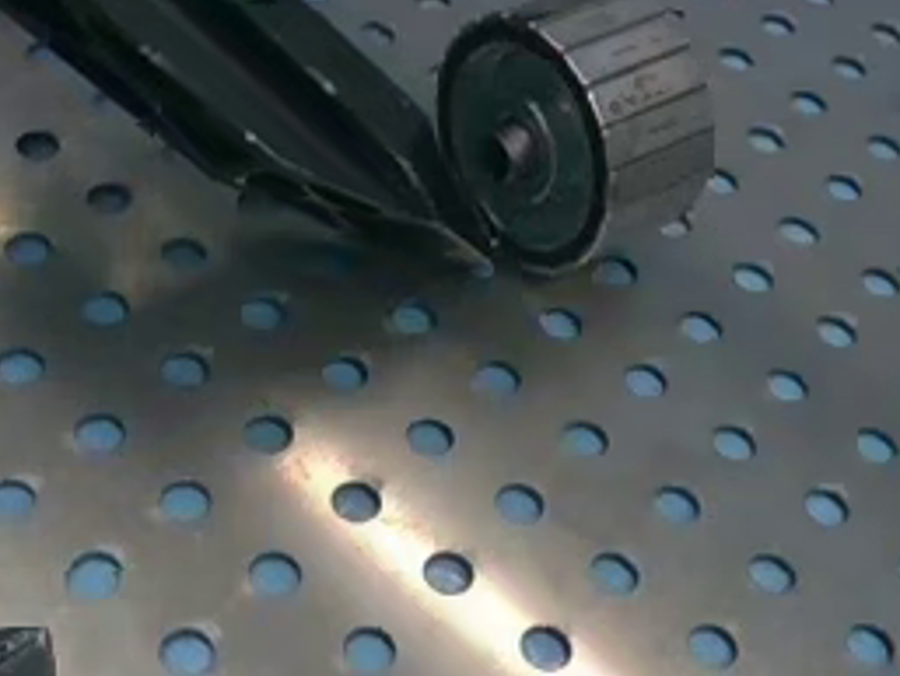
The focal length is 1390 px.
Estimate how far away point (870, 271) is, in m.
0.248
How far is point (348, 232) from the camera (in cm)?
22.7
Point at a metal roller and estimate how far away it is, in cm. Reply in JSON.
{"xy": [576, 103], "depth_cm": 21.3}
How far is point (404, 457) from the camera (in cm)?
20.7
